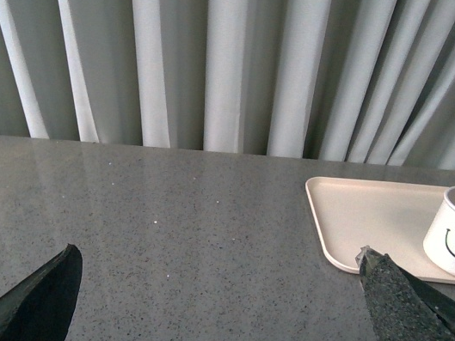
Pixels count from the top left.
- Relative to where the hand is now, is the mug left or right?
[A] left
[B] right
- B
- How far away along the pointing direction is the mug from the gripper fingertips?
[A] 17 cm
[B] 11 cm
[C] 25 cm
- C
